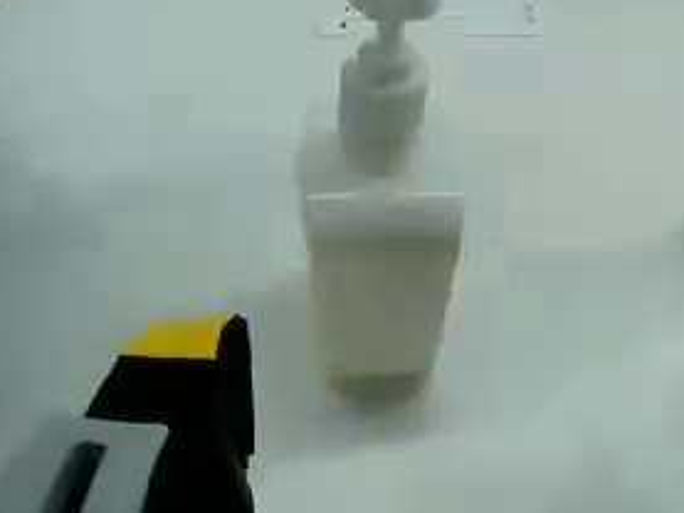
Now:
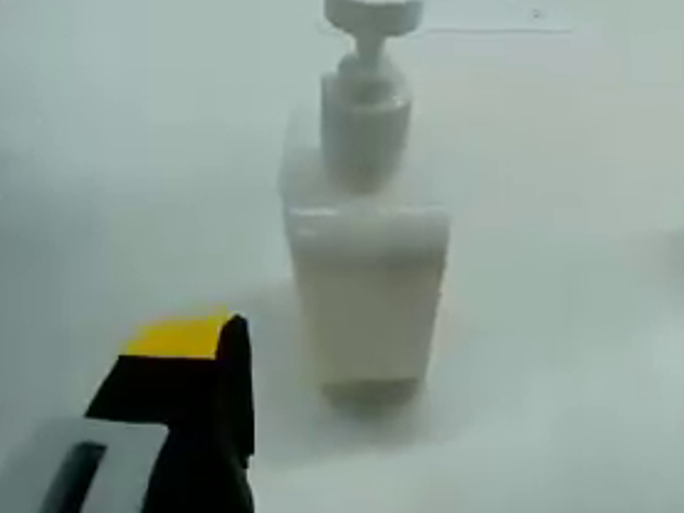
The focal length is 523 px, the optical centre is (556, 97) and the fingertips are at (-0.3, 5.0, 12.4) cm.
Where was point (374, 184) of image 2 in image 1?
[392, 167]
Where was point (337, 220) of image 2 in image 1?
[353, 204]
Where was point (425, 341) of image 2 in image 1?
[436, 332]
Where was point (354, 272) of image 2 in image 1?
[369, 257]
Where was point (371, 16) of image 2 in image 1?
[394, 0]
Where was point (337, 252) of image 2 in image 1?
[353, 236]
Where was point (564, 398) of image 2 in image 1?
[570, 391]
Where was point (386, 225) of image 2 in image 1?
[403, 209]
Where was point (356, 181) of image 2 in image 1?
[374, 164]
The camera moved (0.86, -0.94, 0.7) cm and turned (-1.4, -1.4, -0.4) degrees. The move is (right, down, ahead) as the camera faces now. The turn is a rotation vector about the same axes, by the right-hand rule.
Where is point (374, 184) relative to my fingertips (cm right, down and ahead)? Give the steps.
In image 1: (392, 167)
Lens distortion: too large to triangulate
Depth by eye ≈ 17.0 cm
Right of the camera ≈ -6.2 cm
Down from the camera ≈ 3.0 cm
Offset = (right, down, depth) − fingertips = (-6.2, 3.0, 17.0) − (-0.3, 5.0, 12.4) = (-5.9, -2.0, 4.6) cm
Would closing now pinch that exact spot? no
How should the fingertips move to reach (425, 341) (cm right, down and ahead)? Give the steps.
In image 1: (436, 332)
Lens distortion: too large to triangulate
Depth by eye ≈ 19.9 cm
Right of the camera ≈ -5.5 cm
Down from the camera ≈ 10.3 cm
Offset = (right, down, depth) − fingertips = (-5.5, 10.3, 19.9) − (-0.3, 5.0, 12.4) = (-5.2, 5.3, 7.5) cm
Would closing now pinch that exact spot? no
